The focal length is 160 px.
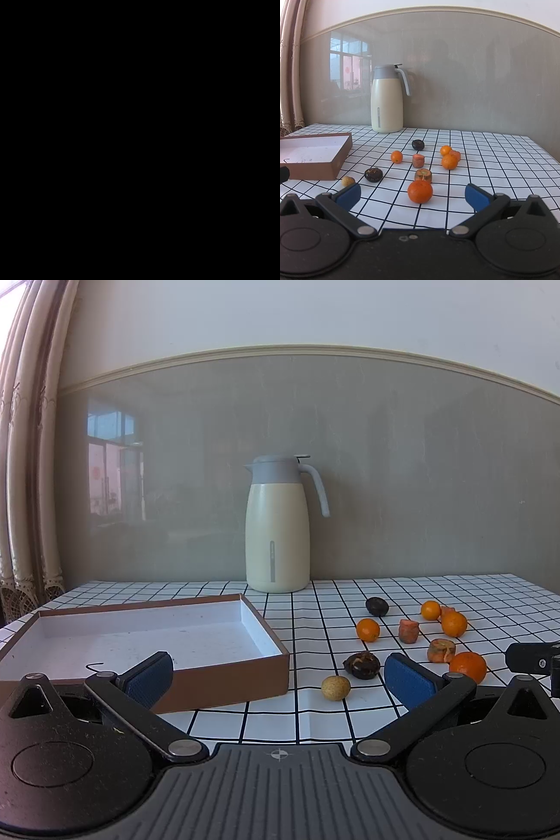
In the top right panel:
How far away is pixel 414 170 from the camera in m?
0.37

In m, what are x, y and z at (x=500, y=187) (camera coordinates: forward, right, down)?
(0.300, 0.172, 0.100)

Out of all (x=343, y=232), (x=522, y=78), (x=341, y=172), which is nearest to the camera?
(x=343, y=232)

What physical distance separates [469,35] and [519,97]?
0.34 meters

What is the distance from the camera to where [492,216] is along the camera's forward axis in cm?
6.5

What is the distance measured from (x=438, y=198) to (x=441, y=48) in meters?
0.59

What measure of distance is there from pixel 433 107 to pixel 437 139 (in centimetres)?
17.1

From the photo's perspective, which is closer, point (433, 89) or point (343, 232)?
point (343, 232)

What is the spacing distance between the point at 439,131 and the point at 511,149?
0.29 meters

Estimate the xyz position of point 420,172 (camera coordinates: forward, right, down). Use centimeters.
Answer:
(32.2, 0.0, 6.6)

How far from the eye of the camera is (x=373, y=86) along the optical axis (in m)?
0.59

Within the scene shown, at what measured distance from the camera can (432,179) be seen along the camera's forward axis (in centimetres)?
33.7

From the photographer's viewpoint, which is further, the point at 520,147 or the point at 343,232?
the point at 520,147

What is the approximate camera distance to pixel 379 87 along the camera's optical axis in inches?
22.67

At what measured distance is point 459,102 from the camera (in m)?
0.65

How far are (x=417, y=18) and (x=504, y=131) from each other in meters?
0.64

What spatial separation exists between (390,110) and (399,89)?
0.10 m

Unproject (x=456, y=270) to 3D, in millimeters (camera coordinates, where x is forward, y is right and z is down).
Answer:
(36, 12, 40)

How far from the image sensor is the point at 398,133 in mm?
634

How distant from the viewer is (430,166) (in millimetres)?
392

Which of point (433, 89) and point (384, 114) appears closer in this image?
point (384, 114)

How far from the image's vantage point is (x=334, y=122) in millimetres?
784

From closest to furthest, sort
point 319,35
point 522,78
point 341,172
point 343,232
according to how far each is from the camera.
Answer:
point 343,232 → point 341,172 → point 522,78 → point 319,35
